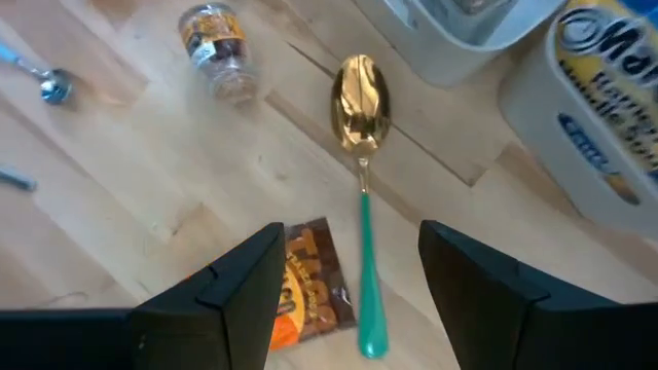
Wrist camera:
How far into the scene is pixel 114,122, counting from the camera?
0.258 metres

Tell me if pixel 143,249 is nearer to the camera than 0.2 metres. (yes/no)
no

Can you tell how far pixel 307,36 is from the camera?
0.245 metres

Does the gap between the lens and pixel 219,58 exceed 0.15 metres? (yes/no)
yes

Guess how far pixel 56,229 is from the lens.
0.260 metres

Any idea how far pixel 56,229 is from pixel 381,66?
0.279 metres

how about pixel 381,66, is it farther than 0.11 metres from the camera
(yes/no)
yes

